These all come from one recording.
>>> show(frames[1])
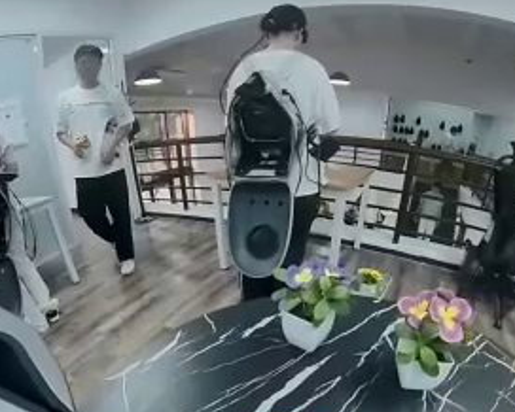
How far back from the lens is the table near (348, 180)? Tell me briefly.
Roughly 1.92 meters from the viewpoint.
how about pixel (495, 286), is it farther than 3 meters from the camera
no
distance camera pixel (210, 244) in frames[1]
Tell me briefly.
2.84 meters.
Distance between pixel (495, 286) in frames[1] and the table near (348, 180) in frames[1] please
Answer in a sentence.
They're about 1.35 meters apart.
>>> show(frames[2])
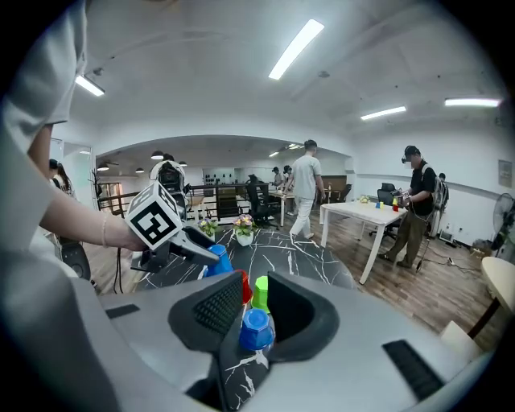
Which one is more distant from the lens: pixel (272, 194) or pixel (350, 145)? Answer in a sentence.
It would be pixel (350, 145).
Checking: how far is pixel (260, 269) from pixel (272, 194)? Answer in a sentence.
That's roughly 2.69 meters.
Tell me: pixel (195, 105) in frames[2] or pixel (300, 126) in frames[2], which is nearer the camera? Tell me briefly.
Going with pixel (195, 105) in frames[2].
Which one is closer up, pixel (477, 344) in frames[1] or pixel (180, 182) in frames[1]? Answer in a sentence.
The closer one is pixel (477, 344) in frames[1].
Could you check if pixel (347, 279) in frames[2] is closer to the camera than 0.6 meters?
yes
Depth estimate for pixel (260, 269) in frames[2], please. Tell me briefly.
Looks like 0.43 meters.
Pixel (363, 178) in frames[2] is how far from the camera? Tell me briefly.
3.34 meters, roughly.
